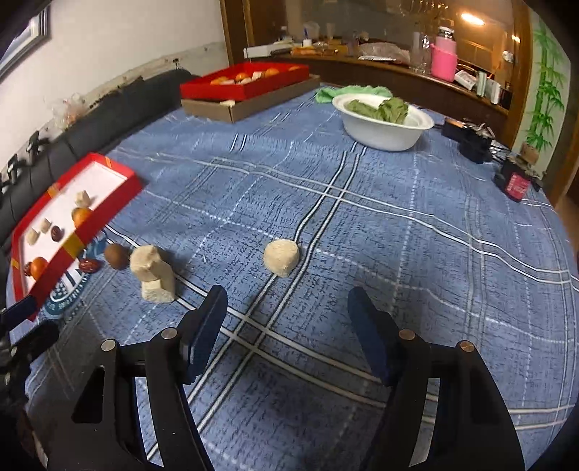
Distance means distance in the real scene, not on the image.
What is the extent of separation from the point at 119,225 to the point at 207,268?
14.8 centimetres

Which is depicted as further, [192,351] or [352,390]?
[352,390]

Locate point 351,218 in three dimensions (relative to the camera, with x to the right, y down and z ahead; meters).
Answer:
(0.055, -0.015, 0.191)

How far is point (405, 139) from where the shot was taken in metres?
0.241

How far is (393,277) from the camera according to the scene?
5.95 inches

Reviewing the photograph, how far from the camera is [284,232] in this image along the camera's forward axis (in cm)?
18.4

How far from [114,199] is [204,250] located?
0.544ft

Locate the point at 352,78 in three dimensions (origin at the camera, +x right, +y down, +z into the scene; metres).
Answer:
(0.218, -0.539, 0.609)

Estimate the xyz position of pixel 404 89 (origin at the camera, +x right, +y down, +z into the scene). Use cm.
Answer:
(36.0, -45.6, 51.6)

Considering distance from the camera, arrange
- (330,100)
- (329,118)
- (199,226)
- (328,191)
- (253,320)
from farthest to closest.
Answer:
1. (330,100)
2. (329,118)
3. (328,191)
4. (199,226)
5. (253,320)

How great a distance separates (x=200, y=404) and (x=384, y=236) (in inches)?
7.24

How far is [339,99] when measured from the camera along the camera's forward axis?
281 mm

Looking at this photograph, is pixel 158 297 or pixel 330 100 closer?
pixel 158 297

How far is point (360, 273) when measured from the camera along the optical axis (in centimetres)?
15.5

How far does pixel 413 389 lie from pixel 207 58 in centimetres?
176.1

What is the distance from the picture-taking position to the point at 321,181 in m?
0.228

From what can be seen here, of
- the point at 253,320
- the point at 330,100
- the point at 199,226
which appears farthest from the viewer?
the point at 330,100

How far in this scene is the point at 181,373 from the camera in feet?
0.196

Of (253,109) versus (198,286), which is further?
(253,109)

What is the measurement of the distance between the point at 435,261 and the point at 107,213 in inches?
14.08

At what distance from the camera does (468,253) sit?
155 mm

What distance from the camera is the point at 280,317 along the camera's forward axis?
0.453 ft

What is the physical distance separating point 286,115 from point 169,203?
0.872 feet
